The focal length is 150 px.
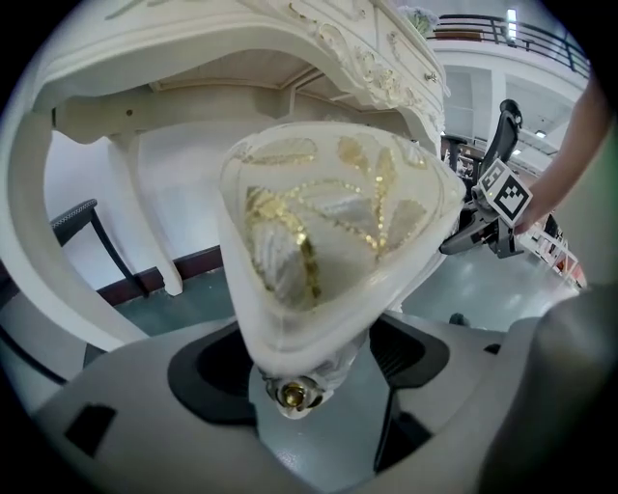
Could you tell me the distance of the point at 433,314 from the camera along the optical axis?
42.5 cm

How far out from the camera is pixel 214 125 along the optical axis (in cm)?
31.7

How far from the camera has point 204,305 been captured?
1.341ft

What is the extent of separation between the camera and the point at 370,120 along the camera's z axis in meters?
0.505

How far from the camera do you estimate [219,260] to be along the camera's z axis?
0.542 metres

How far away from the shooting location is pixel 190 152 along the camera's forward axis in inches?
12.57

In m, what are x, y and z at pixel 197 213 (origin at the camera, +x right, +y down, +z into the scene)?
(-0.396, -0.106, 0.421)

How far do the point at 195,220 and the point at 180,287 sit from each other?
0.833 feet

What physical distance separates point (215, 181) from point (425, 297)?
0.894 meters

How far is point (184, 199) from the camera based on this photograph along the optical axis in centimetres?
37.2

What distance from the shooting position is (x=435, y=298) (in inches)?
18.99

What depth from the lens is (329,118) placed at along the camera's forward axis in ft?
1.507

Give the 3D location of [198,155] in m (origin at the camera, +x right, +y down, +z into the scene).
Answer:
(-0.350, -0.272, 0.338)

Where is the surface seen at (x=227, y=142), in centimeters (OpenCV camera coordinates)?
(-27.2, -32.6, 37.0)
